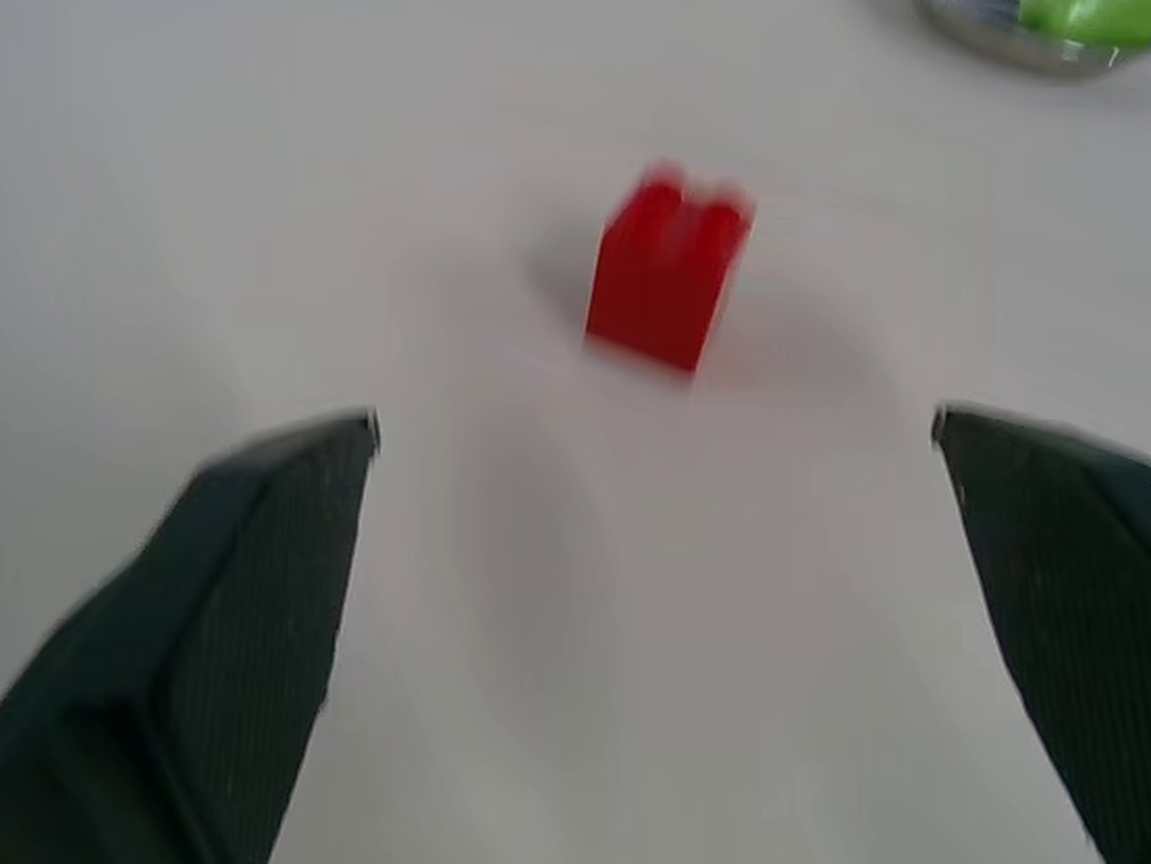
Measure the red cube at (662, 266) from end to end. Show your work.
True size ≈ 4.4 cm
Edge pixels: (631, 350), (691, 193)
Size in pixels = √((691 - 631)² + (350 - 193)²) = 168 px
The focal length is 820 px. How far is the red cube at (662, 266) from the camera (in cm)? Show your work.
Distance = focal length · true size / size in pixels = 820 · 4.4 / 168 = 21.5 cm
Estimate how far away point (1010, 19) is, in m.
0.43
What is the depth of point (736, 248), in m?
0.21
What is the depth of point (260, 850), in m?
0.07
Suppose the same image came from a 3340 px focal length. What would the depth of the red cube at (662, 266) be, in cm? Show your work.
Distance = focal length · true size / size in pixels = 3340 · 4.4 / 168 = 87.5 cm
